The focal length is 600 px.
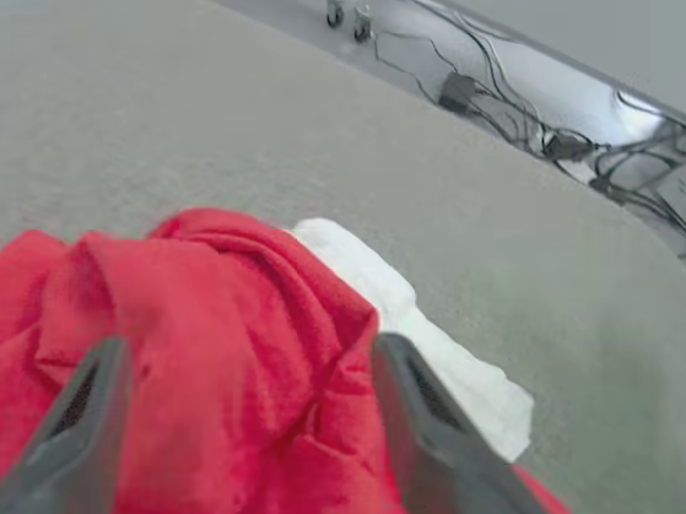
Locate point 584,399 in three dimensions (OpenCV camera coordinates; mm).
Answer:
(108, 65, 291)

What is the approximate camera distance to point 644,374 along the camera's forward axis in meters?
0.321

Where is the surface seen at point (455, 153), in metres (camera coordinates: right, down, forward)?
(0.069, -0.064, 0.396)

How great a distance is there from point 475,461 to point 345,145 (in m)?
0.297

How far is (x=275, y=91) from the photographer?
38.1 cm

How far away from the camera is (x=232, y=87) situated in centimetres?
36.8

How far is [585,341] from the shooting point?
1.041 feet

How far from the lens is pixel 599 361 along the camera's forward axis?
1.024ft

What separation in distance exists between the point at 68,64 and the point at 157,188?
11.7 centimetres

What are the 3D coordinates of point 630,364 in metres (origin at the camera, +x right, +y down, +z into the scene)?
(0.140, 0.054, 0.321)

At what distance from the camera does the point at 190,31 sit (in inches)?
15.80

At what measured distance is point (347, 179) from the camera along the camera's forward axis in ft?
1.112

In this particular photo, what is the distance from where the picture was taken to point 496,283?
1.055ft

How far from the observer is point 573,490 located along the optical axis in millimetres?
255

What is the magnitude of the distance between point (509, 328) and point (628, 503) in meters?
0.086
